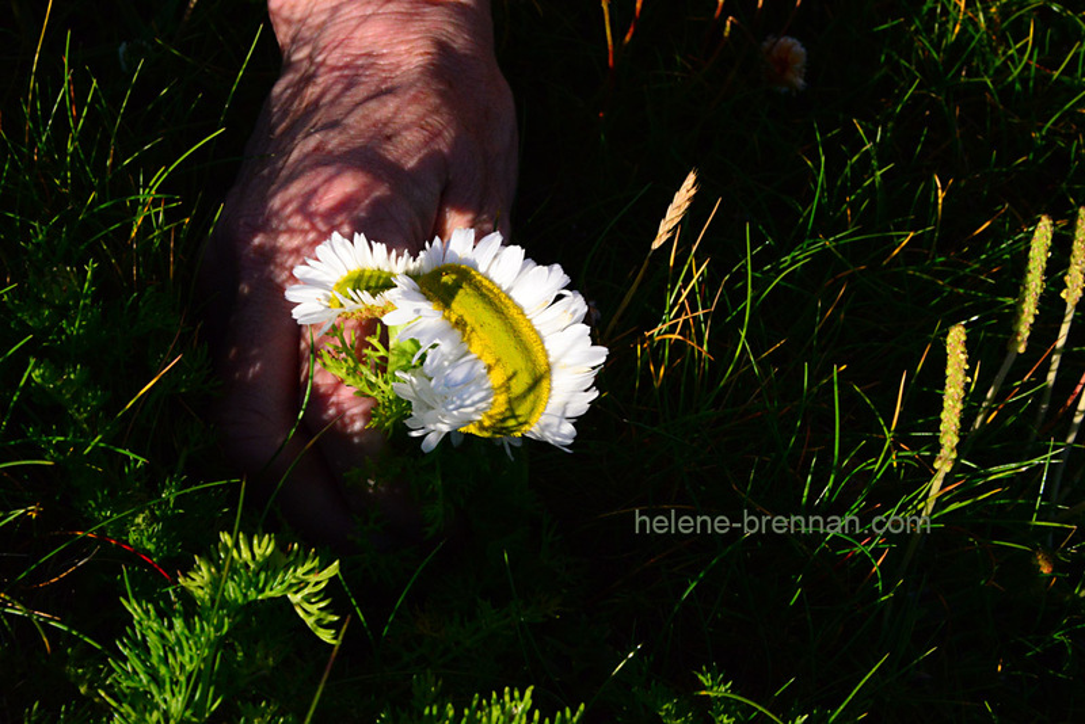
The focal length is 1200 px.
- How long is the wheat-like seed head @ (1031,285) from one end to the other, in m? Digits only.
= 0.048
- what depth is the bunch of daisies @ (460,335) at
In m, please. Digits only.
= 0.369
- Measure how far the yellow flower center @ (494,346) and the wheat-like seed head @ (1031,285) are from each other. In m, please. Digits only.
= 0.189
- What depth would a depth sensor at the camera report for the wheat-like seed head @ (1031,285), in m? Digits only.
= 0.411
- Tell me how wide the yellow flower center @ (494,346) is. In m, please. Digits only.
= 0.020
- What's the physical length of the bunch of daisies @ (460,335), in m? Digits only.
= 0.101
- How far into the scene is the yellow flower center @ (494,346), counting from the camera, in m? Digits only.
= 0.369
